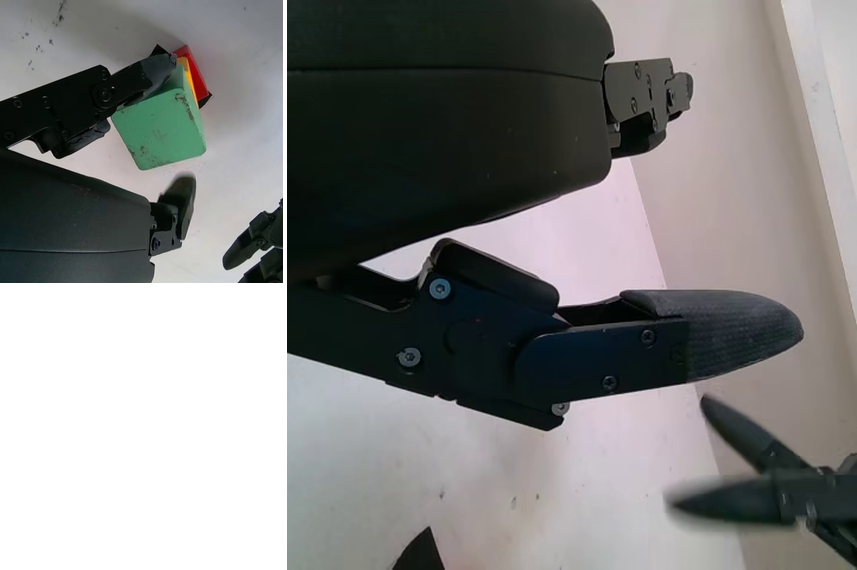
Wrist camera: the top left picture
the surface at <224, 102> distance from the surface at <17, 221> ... 271 millimetres
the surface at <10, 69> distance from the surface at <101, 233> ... 307 millimetres
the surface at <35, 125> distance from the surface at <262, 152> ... 305 millimetres
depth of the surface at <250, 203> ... 359 millimetres
